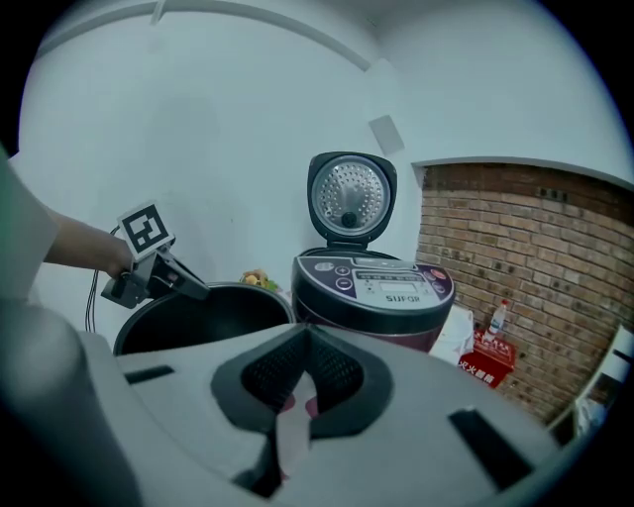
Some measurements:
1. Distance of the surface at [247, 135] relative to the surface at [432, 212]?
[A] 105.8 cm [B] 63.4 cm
[A]
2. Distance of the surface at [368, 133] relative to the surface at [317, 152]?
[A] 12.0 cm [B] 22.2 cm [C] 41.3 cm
[C]
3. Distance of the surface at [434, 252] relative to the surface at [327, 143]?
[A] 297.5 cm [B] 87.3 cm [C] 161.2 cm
[B]
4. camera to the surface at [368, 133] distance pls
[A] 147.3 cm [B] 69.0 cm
[B]
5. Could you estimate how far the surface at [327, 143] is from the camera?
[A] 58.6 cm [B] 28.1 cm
[A]
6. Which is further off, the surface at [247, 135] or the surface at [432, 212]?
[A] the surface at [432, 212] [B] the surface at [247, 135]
[A]
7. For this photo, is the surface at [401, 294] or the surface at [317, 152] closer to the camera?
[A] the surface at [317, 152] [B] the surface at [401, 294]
[B]
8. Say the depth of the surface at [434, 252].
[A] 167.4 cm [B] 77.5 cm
[B]
